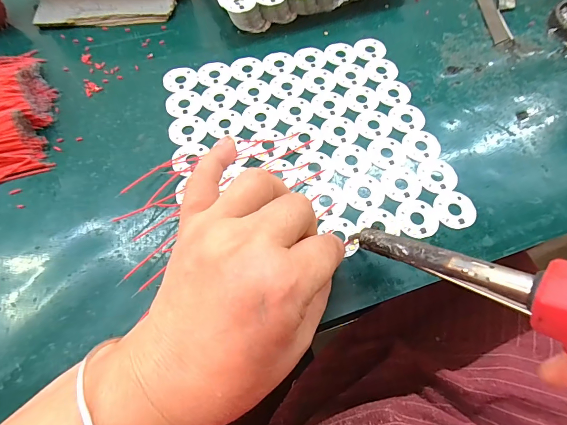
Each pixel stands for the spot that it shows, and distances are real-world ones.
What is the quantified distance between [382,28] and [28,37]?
354 millimetres

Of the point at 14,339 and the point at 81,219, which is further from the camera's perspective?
the point at 81,219

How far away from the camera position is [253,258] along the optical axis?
0.491ft

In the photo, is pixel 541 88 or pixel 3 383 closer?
pixel 3 383

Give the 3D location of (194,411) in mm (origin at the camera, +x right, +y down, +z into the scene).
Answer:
(-40, 90, 154)

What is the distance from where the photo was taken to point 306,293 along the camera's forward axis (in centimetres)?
15.6

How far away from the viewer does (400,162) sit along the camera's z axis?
26.6 cm

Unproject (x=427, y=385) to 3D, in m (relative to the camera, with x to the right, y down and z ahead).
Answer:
(0.128, 0.153, 0.290)

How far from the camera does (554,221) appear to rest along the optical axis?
0.24 metres

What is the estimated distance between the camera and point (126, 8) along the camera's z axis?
1.173 feet

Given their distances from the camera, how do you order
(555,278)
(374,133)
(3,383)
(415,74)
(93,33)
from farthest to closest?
(93,33)
(415,74)
(374,133)
(3,383)
(555,278)

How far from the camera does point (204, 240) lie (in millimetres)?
163

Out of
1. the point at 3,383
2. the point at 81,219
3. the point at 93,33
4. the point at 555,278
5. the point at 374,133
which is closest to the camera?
the point at 555,278

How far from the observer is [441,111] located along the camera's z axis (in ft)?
0.95

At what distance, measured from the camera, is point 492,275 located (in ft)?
0.51

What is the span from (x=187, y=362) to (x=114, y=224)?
0.13 metres

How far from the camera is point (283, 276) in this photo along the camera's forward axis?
0.489 feet

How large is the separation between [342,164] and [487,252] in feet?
0.41

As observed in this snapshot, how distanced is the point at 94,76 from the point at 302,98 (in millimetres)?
192

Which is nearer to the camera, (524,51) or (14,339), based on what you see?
(14,339)

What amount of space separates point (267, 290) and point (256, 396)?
2.26 inches

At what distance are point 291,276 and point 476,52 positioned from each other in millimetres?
319

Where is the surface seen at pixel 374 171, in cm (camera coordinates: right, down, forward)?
(7.3, -3.2, 26.3)
